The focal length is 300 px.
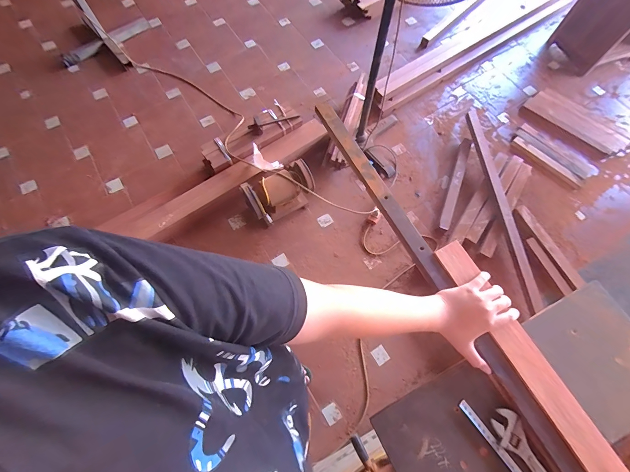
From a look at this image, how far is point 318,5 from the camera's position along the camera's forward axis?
2271 mm

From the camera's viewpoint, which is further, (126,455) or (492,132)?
(492,132)

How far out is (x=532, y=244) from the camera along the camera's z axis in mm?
1478

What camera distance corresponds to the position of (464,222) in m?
1.50

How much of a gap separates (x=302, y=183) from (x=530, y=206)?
126.3 centimetres

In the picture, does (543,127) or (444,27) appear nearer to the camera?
(543,127)

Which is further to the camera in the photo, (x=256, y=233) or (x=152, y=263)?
(x=256, y=233)

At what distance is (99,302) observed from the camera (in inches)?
6.99

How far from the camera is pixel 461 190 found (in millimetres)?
1587

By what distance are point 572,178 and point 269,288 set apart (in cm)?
205.6

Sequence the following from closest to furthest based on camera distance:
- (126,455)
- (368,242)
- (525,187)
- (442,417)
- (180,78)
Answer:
(126,455) → (442,417) → (368,242) → (525,187) → (180,78)

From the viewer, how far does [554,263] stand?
4.677 feet

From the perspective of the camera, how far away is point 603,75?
2.01 metres

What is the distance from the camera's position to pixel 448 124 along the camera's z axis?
1812 mm

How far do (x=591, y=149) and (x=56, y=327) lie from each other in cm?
244.4

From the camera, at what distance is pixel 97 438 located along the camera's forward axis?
16.7cm

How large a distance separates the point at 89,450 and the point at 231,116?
1.91 metres

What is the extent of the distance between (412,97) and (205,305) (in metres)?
1.99

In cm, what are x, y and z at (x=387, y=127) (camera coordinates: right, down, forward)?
(42.5, -63.6, 176.8)

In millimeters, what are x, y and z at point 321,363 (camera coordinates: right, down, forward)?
(29, 543, 1285)

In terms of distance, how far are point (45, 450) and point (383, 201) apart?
55.6 cm

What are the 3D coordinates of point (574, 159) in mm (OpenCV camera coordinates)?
(1476, -434, 1714)

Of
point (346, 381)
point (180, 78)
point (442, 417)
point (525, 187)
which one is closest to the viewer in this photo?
point (442, 417)
